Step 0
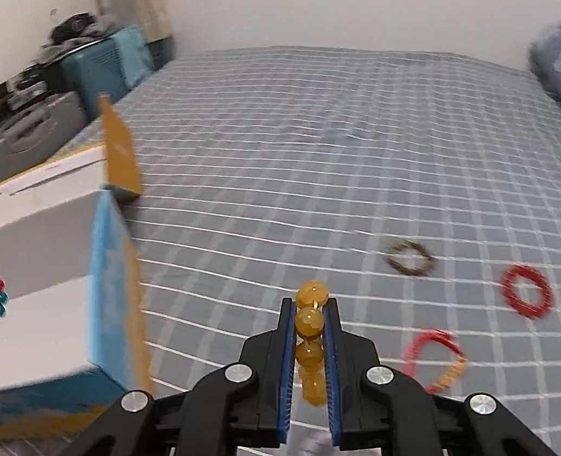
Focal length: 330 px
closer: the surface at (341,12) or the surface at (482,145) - The surface at (482,145).
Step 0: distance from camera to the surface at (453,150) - 595 millimeters.
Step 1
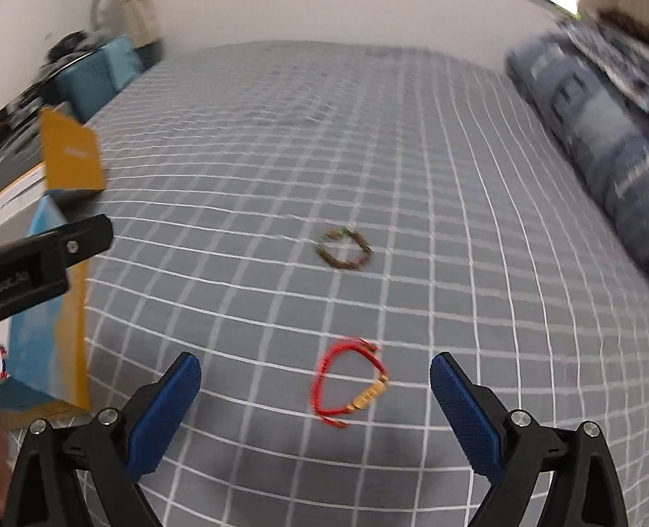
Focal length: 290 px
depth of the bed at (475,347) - 248 millimeters.
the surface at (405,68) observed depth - 722 millimeters.
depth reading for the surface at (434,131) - 537 millimeters.
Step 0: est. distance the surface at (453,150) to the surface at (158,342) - 616 millimeters.
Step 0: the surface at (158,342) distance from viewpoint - 330 millimeters.
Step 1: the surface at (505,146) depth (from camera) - 523 millimeters.
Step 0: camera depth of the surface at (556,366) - 232 millimeters.
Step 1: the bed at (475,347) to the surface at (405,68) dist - 836 millimeters.
